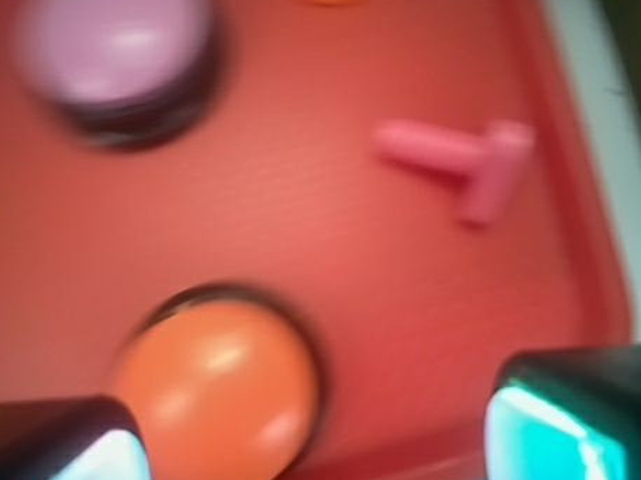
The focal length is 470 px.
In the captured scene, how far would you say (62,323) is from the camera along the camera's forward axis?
21.3cm

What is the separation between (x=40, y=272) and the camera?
0.22 metres

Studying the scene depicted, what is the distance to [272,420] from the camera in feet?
0.58

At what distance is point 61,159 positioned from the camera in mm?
225

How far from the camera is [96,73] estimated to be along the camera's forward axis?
20.0cm

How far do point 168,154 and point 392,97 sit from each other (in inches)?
4.50

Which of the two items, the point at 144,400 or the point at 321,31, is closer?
the point at 144,400

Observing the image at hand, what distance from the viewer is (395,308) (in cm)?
21.8

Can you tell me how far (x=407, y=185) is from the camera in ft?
0.75

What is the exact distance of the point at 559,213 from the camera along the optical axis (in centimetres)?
22.5

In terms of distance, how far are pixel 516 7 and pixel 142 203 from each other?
0.21m

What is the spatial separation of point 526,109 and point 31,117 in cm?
24.9

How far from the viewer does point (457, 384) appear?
0.699ft

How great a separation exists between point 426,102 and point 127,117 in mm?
144

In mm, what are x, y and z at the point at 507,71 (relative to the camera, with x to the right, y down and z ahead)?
(97, -88, 238)

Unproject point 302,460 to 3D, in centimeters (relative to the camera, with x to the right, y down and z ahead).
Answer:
(-0.8, 9.9, 20.4)

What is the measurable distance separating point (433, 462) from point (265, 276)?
4.38 inches

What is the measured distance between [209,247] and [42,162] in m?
0.09

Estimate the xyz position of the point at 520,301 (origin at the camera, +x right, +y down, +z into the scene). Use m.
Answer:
(0.097, 0.030, 0.221)
